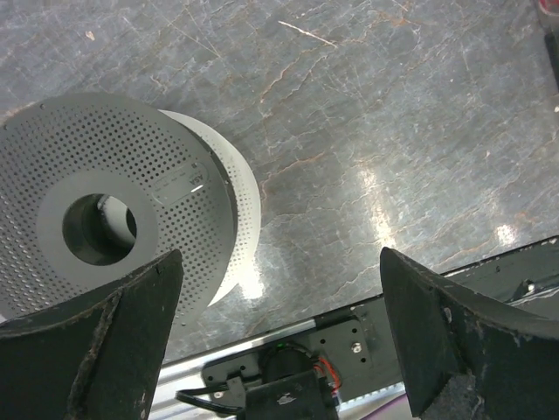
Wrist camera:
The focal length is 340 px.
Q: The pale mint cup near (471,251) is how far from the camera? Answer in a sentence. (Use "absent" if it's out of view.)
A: absent
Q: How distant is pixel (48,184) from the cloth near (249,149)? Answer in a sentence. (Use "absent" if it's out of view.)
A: absent
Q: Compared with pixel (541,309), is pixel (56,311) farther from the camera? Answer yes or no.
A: No.
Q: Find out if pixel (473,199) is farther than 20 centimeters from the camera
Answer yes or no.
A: Yes.
